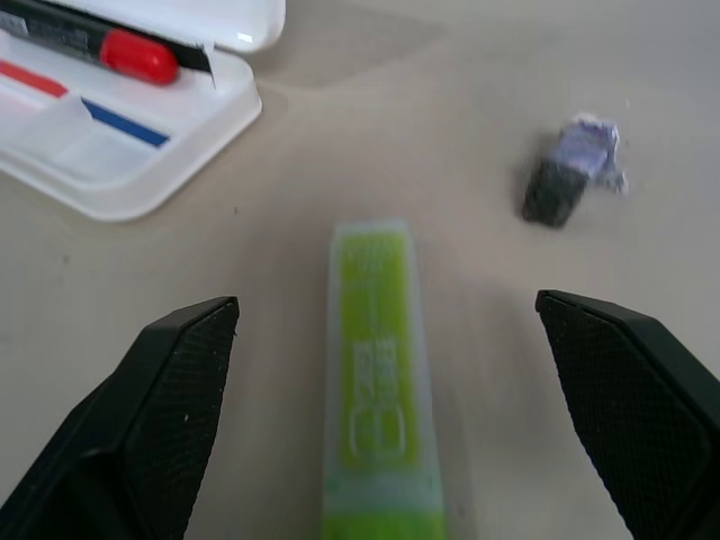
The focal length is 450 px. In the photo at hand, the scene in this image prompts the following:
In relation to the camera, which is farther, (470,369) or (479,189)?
(479,189)

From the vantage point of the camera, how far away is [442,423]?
0.103 meters

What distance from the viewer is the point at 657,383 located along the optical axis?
2.47 inches

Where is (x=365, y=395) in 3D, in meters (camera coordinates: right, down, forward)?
(0.003, 0.026, 0.094)

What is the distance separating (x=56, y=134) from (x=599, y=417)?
7.59 inches

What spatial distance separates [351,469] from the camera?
0.281ft

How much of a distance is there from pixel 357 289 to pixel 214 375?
0.040 metres

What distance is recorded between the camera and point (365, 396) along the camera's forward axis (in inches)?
3.68

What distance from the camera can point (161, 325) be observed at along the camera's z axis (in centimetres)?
7.5

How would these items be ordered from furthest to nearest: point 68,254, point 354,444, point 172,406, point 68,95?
point 68,95
point 68,254
point 354,444
point 172,406

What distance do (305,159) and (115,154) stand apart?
0.070m

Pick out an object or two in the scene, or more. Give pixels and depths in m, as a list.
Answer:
- green marker (378, 376): 0.096 m

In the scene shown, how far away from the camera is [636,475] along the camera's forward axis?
0.219 ft

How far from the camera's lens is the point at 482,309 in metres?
0.119

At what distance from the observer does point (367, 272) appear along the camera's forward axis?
112 mm

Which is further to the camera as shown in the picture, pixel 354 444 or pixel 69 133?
pixel 69 133

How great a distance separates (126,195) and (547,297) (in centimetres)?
12.7

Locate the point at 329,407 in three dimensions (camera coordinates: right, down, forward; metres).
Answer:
(-0.005, 0.029, 0.093)
